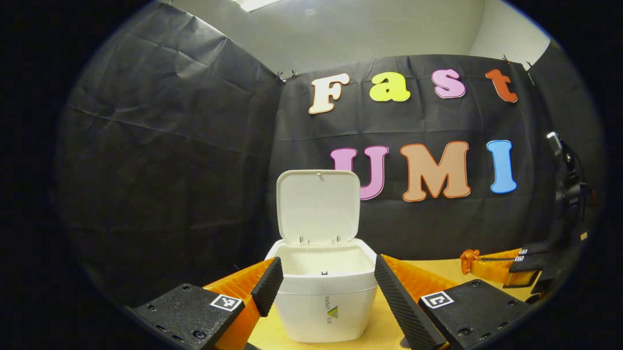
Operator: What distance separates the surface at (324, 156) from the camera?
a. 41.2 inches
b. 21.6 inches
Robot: a
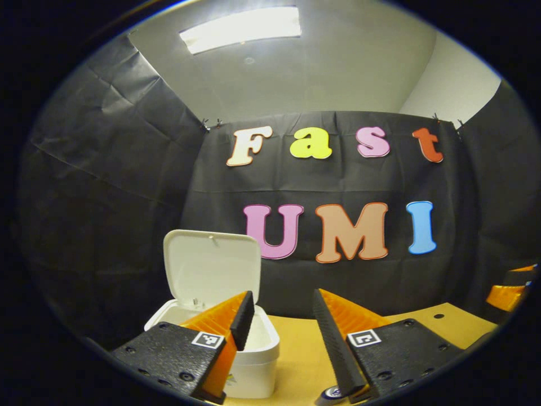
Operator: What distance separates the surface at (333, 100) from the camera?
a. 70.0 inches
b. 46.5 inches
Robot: a
